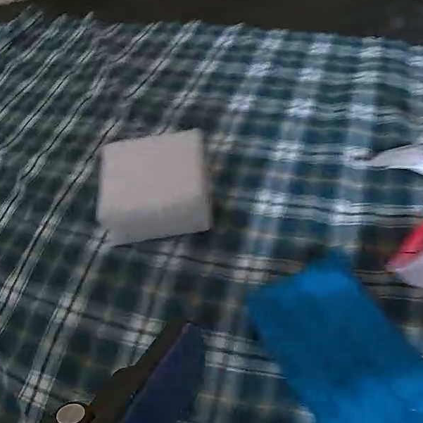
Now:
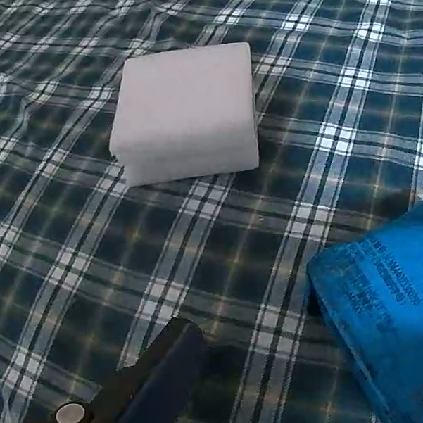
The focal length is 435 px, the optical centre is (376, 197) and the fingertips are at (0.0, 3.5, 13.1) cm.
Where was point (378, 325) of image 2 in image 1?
[304, 344]
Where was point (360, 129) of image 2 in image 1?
[289, 194]
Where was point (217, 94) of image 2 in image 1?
[177, 174]
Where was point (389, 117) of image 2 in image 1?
[313, 183]
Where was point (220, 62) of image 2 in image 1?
[178, 146]
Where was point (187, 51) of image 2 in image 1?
[152, 137]
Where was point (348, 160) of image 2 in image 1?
[279, 220]
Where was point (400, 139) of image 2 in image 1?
[322, 200]
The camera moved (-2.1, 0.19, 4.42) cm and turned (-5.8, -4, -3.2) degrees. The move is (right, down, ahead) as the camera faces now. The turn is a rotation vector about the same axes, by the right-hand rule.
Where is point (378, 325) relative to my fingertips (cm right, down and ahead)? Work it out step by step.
In image 1: (304, 344)
Lens distortion: too large to triangulate
Depth ≈ 10.3 cm
Right of the camera = (x − centre x) × depth ÷ focal length = (378 − 376) × 10.3 ÷ 435 = 0.0 cm
Down from the camera = (y − centre y) × depth ÷ focal length = (325 − 197) × 10.3 ÷ 435 = 3.0 cm
From the fingertips = (right, down, depth) − fingertips = (0.0, 3.0, 10.3) − (0.0, 3.5, 13.1) = (0.0, -0.5, -2.8) cm
Is that point where the fingertips would close? maybe
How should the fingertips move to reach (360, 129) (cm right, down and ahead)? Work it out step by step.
In image 1: (289, 194)
Lens distortion: small
Without the rotation = (289, 194) rotated by (5.8, 4, 3.2) degrees = (321, 146)
Disparity in x = 321 − 360 = -39 px
Pixels from centre = 321 − 376 = -55 px
Depth = (focal length × move right − pixels from centre × move ahead) ÷ disparity = (435 × (-2.1) − (-55) × 4.42) ÷ (-39) = (-913.5 − (-243.1)) ÷ (-39) = -670.4 ÷ (-39) = 17.2 cm
Right of the camera = (x − centre x) × depth ÷ focal length = (360 − 376) × 17.2 ÷ 435 = -0.6 cm
Down from the camera = (y − centre y) × depth ÷ focal length = (129 − 197) × 17.2 ÷ 435 = -2.7 cm
From the fingertips = (right, down, depth) − fingertips = (-0.6, -2.7, 17.2) − (0.0, 3.5, 13.1) = (-0.6, -6.2, 4.1) cm
Is that point where the fingertips would close? no
